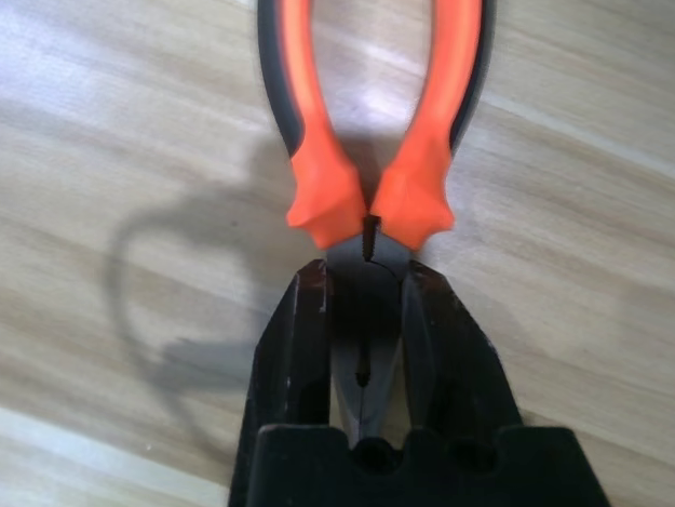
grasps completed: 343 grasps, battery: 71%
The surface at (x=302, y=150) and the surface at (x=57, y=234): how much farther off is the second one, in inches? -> It's 0.9 inches farther away.
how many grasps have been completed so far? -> 343 grasps
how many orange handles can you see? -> there are two orange handles.
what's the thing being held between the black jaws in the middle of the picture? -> a pair of pliers
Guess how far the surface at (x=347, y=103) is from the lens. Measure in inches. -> Its depth is about 4.8 inches.
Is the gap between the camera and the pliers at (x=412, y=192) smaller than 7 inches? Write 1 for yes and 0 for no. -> 1
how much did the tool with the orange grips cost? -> can't tell from the photo
